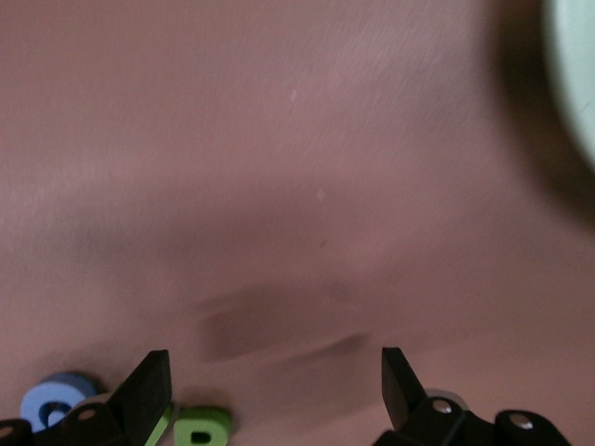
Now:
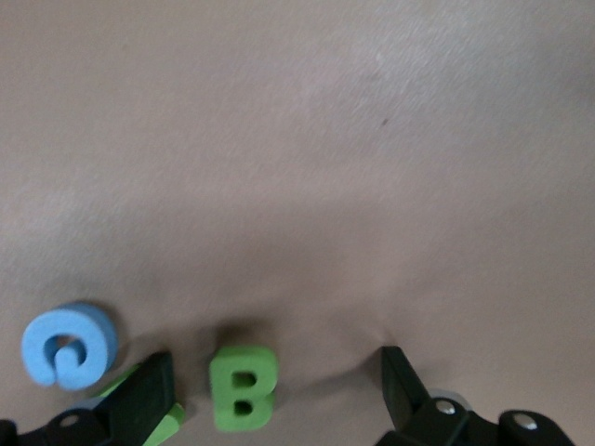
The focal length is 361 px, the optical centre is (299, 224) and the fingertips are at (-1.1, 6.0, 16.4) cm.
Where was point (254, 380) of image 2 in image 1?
[209, 439]
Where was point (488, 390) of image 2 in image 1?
out of view
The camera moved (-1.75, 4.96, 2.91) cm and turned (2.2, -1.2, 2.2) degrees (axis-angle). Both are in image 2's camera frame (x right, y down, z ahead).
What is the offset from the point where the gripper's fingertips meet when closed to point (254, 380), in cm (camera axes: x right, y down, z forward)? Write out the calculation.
Match in image 1: (209, 439)
Lens distortion: small
Corrected for the turn = (209, 439) rotated by (-2.2, 1.2, -2.2) degrees = (224, 460)
Parallax in y = 460 - 380 = 80 px
Pixels from centre = 460 - 224 = 236 px
Depth = (focal length × move down - pixels from centre × move ahead) / parallax = (361 × 4.96 - 236 × 2.91) / 80 = (1790.56 - 686.76) / 80 = 1103.8 / 80 = 13.8 cm
Right of the camera = (x - centre x) × depth / focal length = (254 - 299) × 13.8 / 361 = -1.7 cm
Down from the camera = (y - centre y) × depth / focal length = (380 - 224) × 13.8 / 361 = 6.0 cm
From the fingertips = (right, down, depth) - fingertips = (-1.7, 6.0, 13.8) - (-1.1, 6.0, 16.4) = (-0.6, 0.0, -2.6) cm
If I closed now, would that point be between the fingertips? maybe
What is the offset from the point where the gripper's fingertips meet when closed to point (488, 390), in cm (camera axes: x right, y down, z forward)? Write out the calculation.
Match in image 1: out of view, so can't triangulate
Depth by eye ≈ 14.6 cm
Right of the camera = (x - centre x) × depth / focal length = (488 - 299) × 14.6 / 361 = 7.6 cm
Down from the camera = (y - centre y) × depth / focal length = (390 - 224) × 14.6 / 361 = 6.7 cm
From the fingertips = (right, down, depth) - fingertips = (7.6, 6.7, 14.6) - (-1.1, 6.0, 16.4) = (8.7, 0.7, -1.8) cm
If I closed now, would that point be between the fingertips? no
